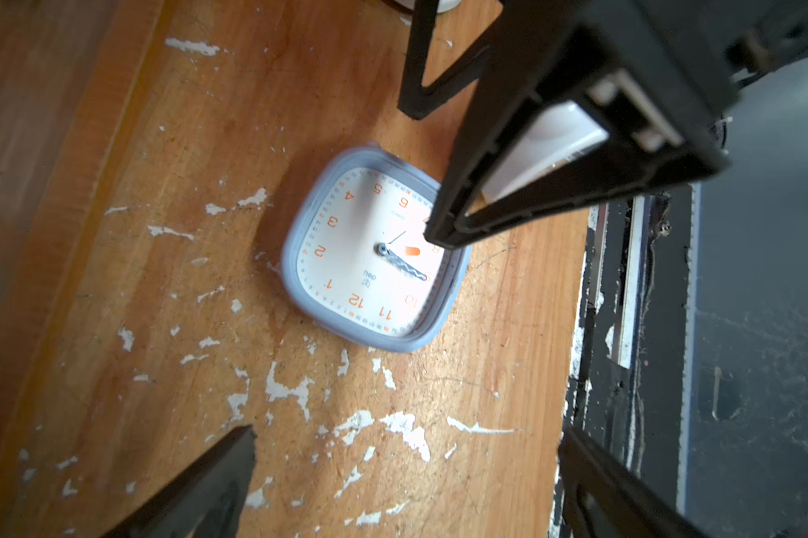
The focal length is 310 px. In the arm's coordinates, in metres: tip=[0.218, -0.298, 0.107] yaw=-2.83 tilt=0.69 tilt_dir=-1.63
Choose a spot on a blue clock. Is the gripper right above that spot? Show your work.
Blue clock: pixel (368, 279)
Spot straight below the gripper: (357, 383)
Error right in the picture ~ 0.001 m
Error up in the picture ~ 0.055 m
Picture right, in the arm's axes = (cos(yaw), sin(yaw)) = (cos(-2.83), sin(-2.83)) = (-0.952, -0.307)
Picture up, in the arm's axes = (-sin(yaw), cos(yaw)) = (0.307, -0.952)
Move = error right * picture right + error up * picture up = 0.001 * (-0.952, -0.307) + 0.055 * (0.307, -0.952) = (0.016, -0.053) m
Target = tip + move = (0.218, -0.298) + (0.016, -0.053) = (0.234, -0.351) m
Distance to move = sqrt(0.016**2 + (-0.053)**2) = 0.055 m
Lined up (within 0.02 m)? 0.055 >= 0.02, so no
